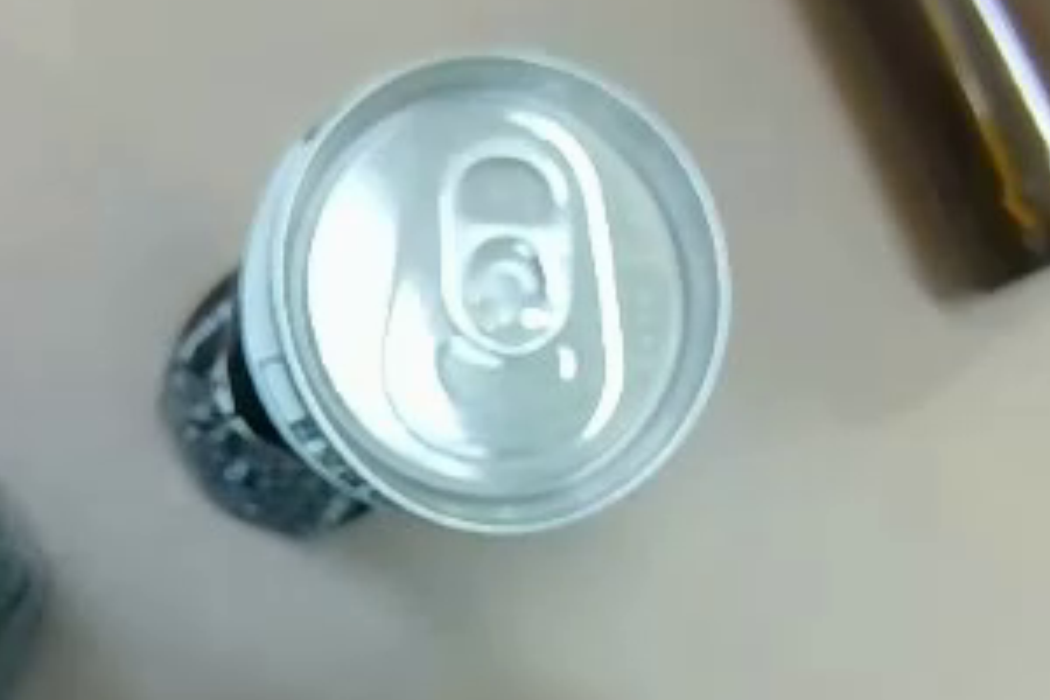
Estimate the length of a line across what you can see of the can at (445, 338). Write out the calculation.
Actual span ≈ 5.0 cm
Edges: (441, 61), (449, 523)
Span in the image = √((449 − 441)² + (523 − 61)²) = 462 px
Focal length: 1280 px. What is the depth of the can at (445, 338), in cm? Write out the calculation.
Depth = focal length × actual span / span in the image = 1280 × 5.0 / 462 = 13.9 cm
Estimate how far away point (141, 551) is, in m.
0.250
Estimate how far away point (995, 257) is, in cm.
26.2
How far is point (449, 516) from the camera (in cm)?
13.7
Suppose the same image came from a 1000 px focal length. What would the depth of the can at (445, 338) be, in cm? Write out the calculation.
Depth = focal length × actual span / span in the image = 1000 × 5.0 / 462 = 10.8 cm
